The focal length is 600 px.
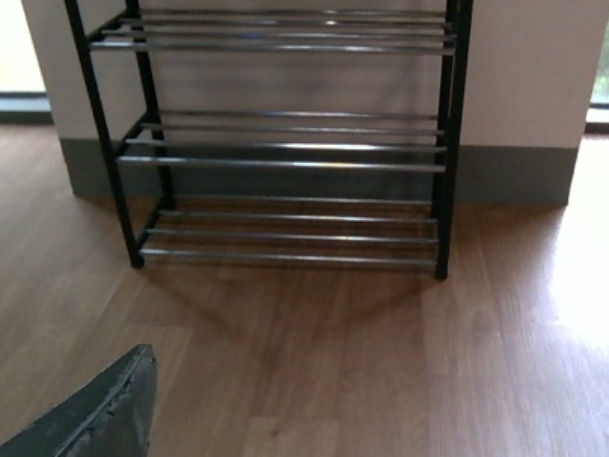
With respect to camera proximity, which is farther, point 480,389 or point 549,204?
point 549,204

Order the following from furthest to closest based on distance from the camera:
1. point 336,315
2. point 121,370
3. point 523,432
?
1. point 336,315
2. point 523,432
3. point 121,370

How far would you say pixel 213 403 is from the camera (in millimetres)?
746

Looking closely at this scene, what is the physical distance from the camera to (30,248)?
104.5 cm

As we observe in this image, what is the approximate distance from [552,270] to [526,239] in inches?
3.68

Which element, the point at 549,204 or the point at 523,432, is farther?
the point at 549,204

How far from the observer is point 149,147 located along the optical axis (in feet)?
3.624

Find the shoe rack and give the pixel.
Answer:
[284,134]

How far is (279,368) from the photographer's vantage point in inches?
31.01

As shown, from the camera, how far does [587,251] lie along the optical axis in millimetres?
969

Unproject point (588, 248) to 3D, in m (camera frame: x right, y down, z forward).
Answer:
(0.482, 0.033, 0.978)

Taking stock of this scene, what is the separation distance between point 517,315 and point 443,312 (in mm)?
107

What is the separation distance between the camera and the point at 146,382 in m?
0.095

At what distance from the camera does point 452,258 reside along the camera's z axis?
38.20 inches

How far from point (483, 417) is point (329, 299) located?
0.291m

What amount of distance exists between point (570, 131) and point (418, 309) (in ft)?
1.460

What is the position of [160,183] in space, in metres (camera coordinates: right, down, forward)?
(-0.263, -0.084, 1.138)

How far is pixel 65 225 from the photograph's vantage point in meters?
1.099
